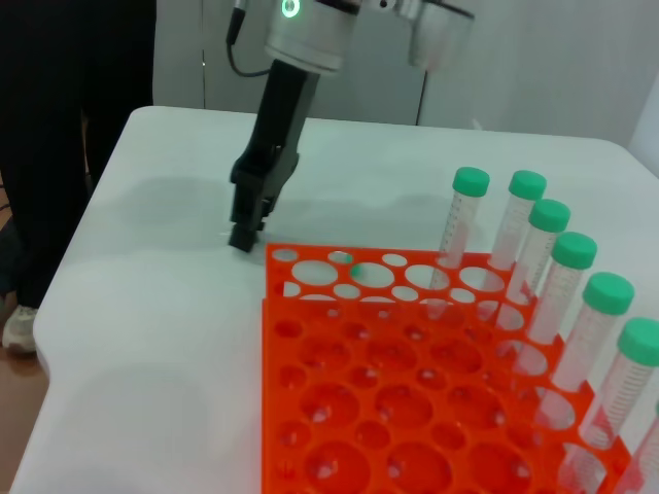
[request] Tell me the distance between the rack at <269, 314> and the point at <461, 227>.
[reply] around 13.4 centimeters
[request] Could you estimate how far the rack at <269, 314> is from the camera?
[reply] around 35.5 centimeters
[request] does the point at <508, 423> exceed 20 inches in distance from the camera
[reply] no
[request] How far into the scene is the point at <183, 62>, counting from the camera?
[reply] around 181.2 centimeters
